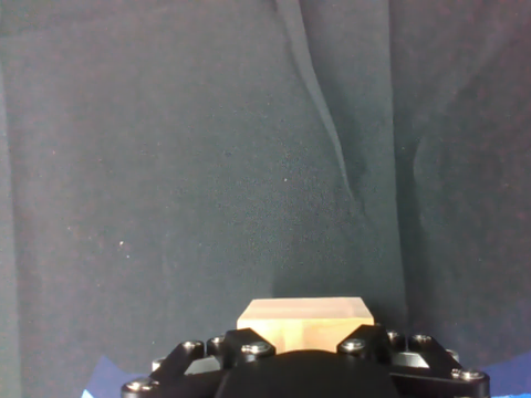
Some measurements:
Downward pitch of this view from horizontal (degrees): 81
